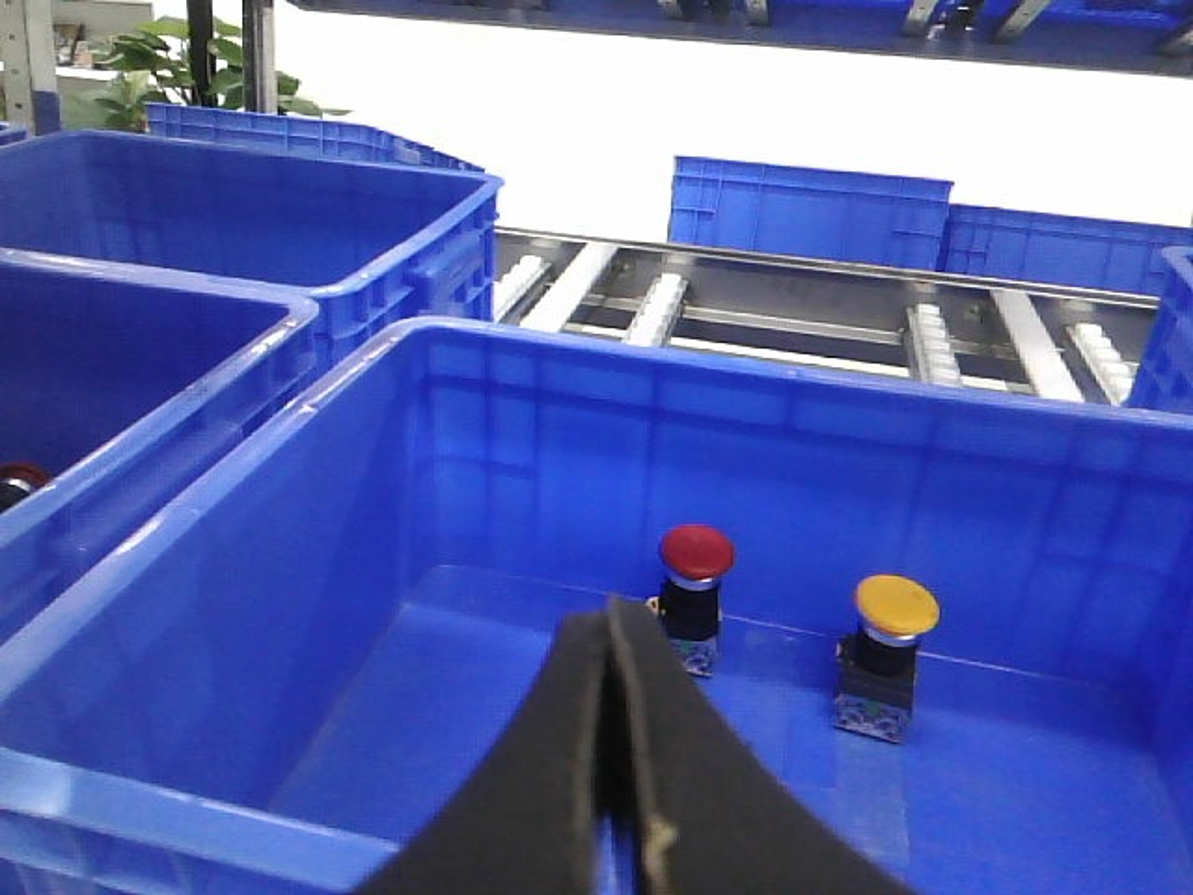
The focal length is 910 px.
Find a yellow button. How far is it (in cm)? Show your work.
Position in the image: (901, 606)
Endpoints: (856, 605), (938, 605)
Span in pixels = 938 - 856 = 82 px
Actual span ~ 3.7 cm
Depth = focal length * actual span / span in pixels = 910 * 3.7 / 82 = 41.1 cm
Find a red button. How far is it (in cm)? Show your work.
Position in the image: (694, 550)
Endpoints: (660, 551), (733, 551)
Span in pixels = 733 - 660 = 73 px
Actual span ~ 3.6 cm
Depth = focal length * actual span / span in pixels = 910 * 3.6 / 73 = 44.9 cm
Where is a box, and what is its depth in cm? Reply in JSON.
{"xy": [258, 698], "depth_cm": 37.7}
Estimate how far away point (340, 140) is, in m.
1.421
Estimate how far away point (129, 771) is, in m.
0.302
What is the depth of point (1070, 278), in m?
1.344
